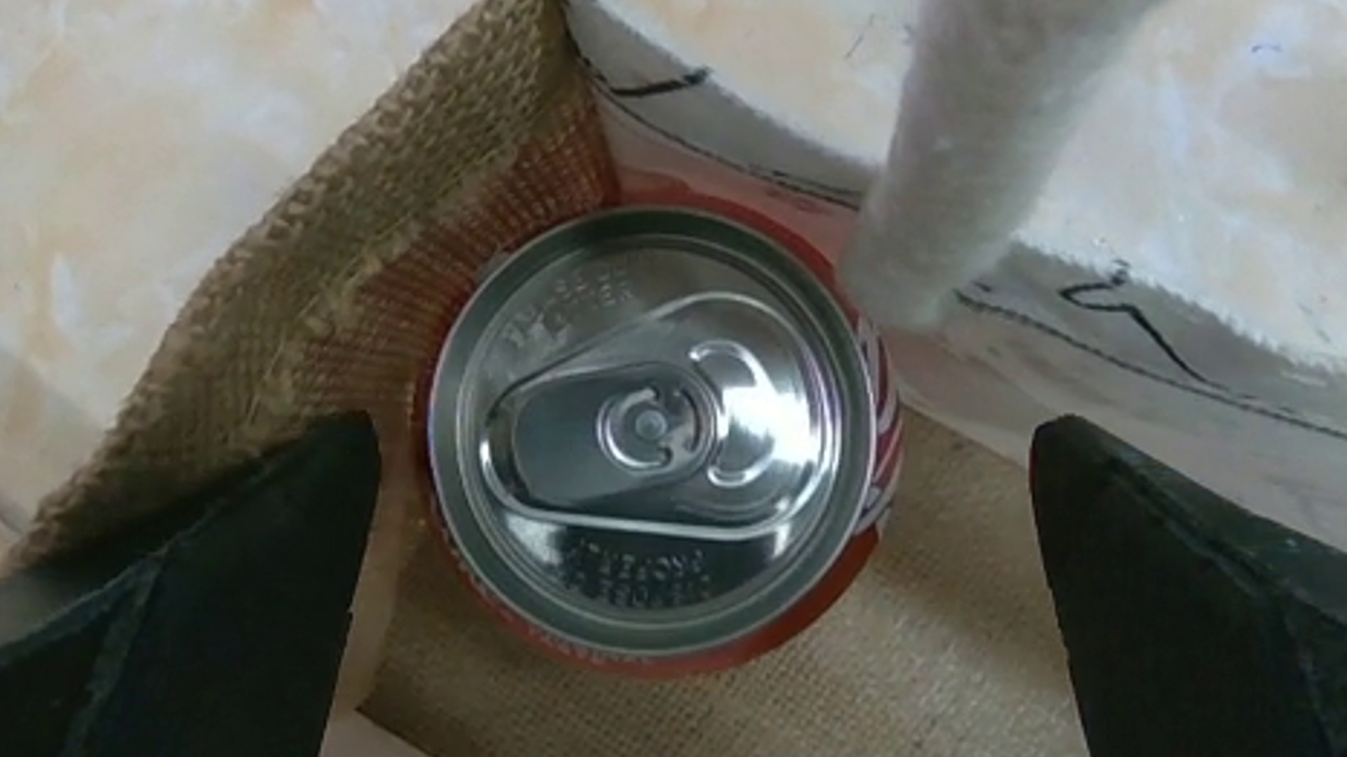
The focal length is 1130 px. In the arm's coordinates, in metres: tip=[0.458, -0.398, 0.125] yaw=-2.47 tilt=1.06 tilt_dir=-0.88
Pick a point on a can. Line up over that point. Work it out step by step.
Can: at (666, 408)
Spot straight below the gripper: (704, 447)
Gap right in the image ~ -0.003 m
Gap up in the image ~ 0.003 m
Image right, in the arm's axes = (cos(yaw), sin(yaw)) = (cos(-2.47), sin(-2.47)) = (-0.783, -0.622)
Image up, in the arm's axes = (-sin(yaw), cos(yaw)) = (0.622, -0.783)
Move = gap right * image right + gap up * image up = -0.003 * (-0.783, -0.622) + 0.003 * (0.622, -0.783) = (0.004, 0.000) m
New position = tip + move = (0.458, -0.398) + (0.004, 0.000) = (0.462, -0.398) m
Distance to move = sqrt(0.004**2 + 0.000**2) = 0.004 m
Lined up to begin with (within 0.02 m)? 0.004 < 0.02, so yes
